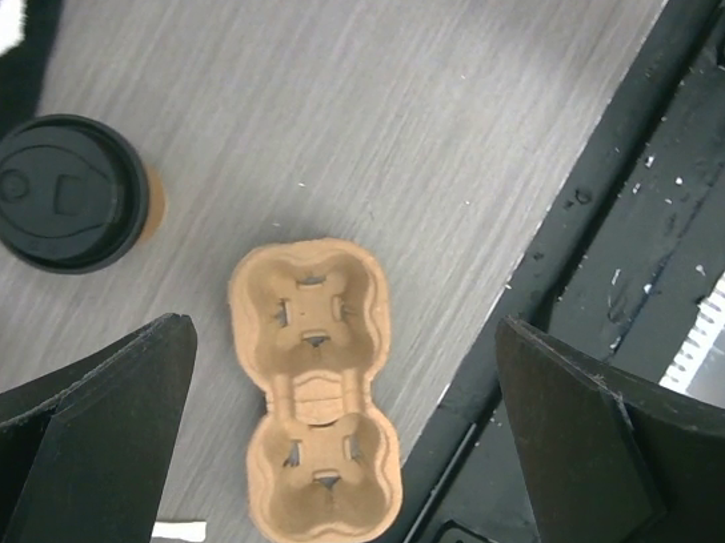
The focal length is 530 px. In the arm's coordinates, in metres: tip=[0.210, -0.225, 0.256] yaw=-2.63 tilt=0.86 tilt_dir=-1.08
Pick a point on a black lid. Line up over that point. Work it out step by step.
Black lid: at (65, 185)
Where the gripper would land: (335, 280)
Error right in the image ≈ -0.146 m
Error up in the image ≈ 0.057 m
Image right, in the arm's axes = (cos(yaw), sin(yaw)) = (cos(-2.63), sin(-2.63)) = (-0.872, -0.490)
Image up, in the arm's axes = (-sin(yaw), cos(yaw)) = (0.490, -0.872)
Move = error right × image right + error up × image up = -0.146 × (-0.872, -0.490) + 0.057 × (0.490, -0.872) = (0.155, 0.022) m
Target = tip + move = (0.210, -0.225) + (0.155, 0.022) = (0.365, -0.203) m
Length of the move = √(0.155² + 0.022²) = 0.157 m
Lined up before the move (within 0.02 m)? 0.157 ≥ 0.02, so no
